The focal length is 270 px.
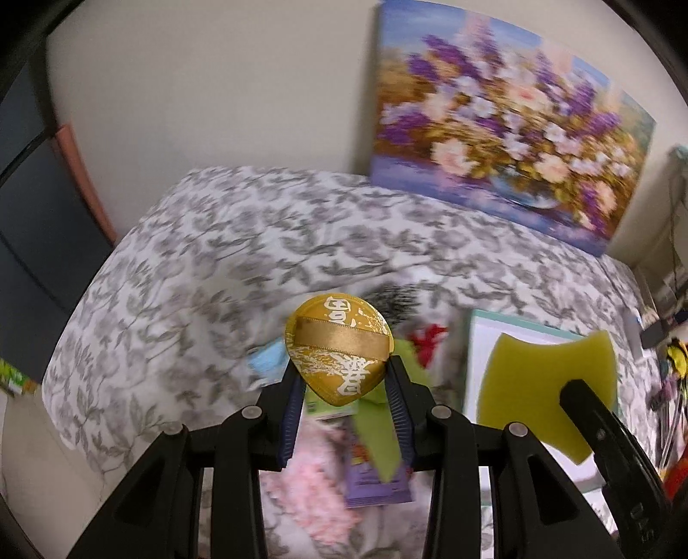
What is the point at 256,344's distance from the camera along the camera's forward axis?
31.2 centimetres

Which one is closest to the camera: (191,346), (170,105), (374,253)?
(191,346)

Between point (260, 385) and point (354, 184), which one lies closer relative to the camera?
point (260, 385)

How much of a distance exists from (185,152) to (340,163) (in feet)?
1.56

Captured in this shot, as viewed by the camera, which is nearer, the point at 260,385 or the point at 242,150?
the point at 260,385

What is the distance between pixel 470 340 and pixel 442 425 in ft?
0.80

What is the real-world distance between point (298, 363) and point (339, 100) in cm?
53.0

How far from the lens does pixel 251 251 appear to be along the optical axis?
40.0 cm

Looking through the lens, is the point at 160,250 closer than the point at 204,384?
No

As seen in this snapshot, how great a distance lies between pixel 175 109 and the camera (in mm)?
476

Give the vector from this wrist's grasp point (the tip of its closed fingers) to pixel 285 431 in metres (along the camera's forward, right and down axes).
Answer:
(-0.055, -0.018, 0.009)

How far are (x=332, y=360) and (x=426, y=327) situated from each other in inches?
8.73

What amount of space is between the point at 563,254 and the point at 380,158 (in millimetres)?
433

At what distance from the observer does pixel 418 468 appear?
0.214ft

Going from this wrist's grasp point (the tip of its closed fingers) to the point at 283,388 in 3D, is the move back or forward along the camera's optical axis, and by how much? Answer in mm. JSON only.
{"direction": "back", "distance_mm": 33}

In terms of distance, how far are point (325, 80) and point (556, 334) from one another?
60.2cm

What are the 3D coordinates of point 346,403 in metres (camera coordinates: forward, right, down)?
(0.114, 0.002, 0.049)

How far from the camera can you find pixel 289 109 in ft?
1.51

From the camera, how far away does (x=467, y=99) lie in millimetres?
320

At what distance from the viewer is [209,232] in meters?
0.43

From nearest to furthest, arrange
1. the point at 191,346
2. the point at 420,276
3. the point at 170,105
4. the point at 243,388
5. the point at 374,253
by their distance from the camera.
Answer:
the point at 243,388
the point at 191,346
the point at 420,276
the point at 374,253
the point at 170,105

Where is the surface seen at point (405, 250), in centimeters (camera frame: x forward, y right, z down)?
(40.0, 9.7, -7.0)

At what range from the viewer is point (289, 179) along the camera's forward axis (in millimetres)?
520

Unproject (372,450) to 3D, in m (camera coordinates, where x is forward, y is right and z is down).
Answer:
(0.198, 0.026, 0.133)

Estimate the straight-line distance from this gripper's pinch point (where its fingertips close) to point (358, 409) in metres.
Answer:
0.12

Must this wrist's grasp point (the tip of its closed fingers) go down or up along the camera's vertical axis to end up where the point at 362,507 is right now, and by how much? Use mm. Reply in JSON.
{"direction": "down", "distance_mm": 183}

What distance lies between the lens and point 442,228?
1.416ft
